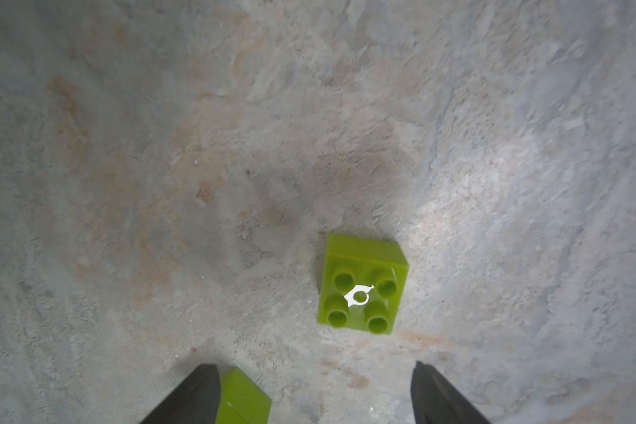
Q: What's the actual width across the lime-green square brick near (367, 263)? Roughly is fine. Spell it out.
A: Thirty-one millimetres
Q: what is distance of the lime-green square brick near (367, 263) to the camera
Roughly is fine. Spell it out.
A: One hundred one millimetres
